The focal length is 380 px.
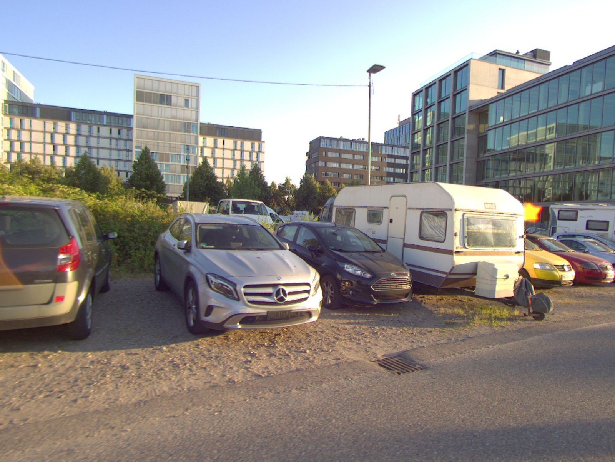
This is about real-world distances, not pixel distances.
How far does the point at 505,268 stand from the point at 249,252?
16.4 feet

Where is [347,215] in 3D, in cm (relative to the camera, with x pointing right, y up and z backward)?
(118, 43, -1129)

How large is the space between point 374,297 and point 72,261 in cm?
448

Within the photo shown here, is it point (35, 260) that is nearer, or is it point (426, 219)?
point (35, 260)

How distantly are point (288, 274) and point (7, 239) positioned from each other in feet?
9.99

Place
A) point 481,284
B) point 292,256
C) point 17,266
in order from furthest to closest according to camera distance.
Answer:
1. point 481,284
2. point 292,256
3. point 17,266

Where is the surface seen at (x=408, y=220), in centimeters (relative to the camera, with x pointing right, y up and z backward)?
(214, 21, -815)

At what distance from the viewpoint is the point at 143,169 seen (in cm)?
6362

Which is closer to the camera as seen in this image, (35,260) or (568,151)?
(35,260)

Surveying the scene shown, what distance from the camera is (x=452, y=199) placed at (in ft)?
23.5

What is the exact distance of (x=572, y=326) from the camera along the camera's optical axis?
6.49 metres

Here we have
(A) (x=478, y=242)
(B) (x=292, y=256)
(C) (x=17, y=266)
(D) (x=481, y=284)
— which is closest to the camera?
(C) (x=17, y=266)

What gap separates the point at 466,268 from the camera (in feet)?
24.3

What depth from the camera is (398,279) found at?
21.4 ft

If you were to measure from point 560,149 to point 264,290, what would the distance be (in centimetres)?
4792

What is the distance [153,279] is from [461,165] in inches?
2247

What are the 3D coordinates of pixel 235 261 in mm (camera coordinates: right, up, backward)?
(-955, -385, -4984)

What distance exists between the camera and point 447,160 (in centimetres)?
6062

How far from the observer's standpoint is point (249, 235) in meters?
7.05

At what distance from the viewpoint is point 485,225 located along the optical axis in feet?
24.8

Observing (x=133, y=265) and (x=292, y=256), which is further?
(x=133, y=265)

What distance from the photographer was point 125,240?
366 inches

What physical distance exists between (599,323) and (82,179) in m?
68.3
